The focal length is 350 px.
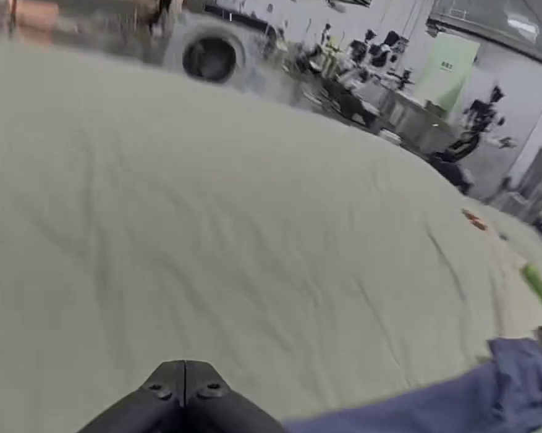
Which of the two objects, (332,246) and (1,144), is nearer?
(1,144)

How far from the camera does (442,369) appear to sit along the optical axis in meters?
0.38

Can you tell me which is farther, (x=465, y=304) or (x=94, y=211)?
(x=465, y=304)

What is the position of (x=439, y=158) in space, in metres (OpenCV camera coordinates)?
(2.271, -0.741, 4.380)

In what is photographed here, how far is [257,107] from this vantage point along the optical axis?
95.5 cm

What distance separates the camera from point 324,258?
443mm

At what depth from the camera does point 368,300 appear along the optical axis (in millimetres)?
415

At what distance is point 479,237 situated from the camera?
0.92 meters

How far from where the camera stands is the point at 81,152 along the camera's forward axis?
392 mm

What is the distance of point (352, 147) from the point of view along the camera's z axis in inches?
40.32

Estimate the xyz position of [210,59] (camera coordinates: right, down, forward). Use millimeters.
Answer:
(-358, -1029, 2120)

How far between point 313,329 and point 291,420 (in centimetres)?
10.5

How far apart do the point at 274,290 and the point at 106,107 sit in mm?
435

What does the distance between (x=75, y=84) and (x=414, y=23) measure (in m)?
7.85

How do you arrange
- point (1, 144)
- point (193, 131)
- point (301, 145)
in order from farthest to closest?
point (301, 145) → point (193, 131) → point (1, 144)

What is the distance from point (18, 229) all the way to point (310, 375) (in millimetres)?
285

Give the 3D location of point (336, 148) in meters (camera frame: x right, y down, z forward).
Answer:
(0.178, -0.177, 0.919)

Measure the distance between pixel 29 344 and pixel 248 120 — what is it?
2.308ft

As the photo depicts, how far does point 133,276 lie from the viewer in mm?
277

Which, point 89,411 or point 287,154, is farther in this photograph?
point 287,154

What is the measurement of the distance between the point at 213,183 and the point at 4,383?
36.5 cm

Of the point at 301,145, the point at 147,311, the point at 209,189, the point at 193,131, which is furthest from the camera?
the point at 301,145

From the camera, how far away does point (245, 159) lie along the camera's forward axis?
591 millimetres
